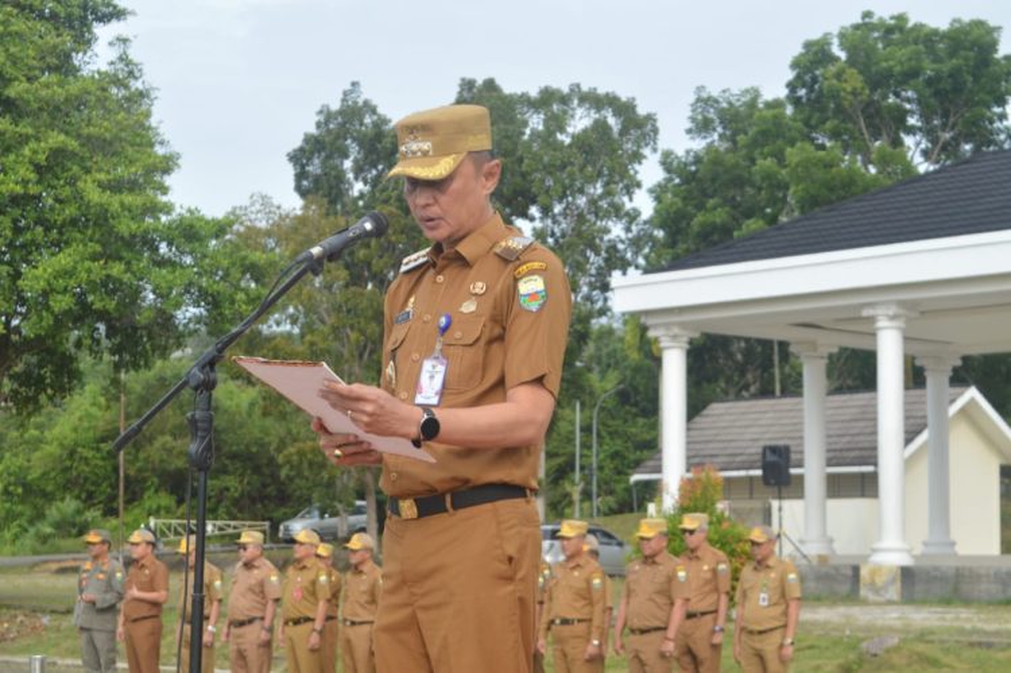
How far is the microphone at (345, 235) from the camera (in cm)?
496.9
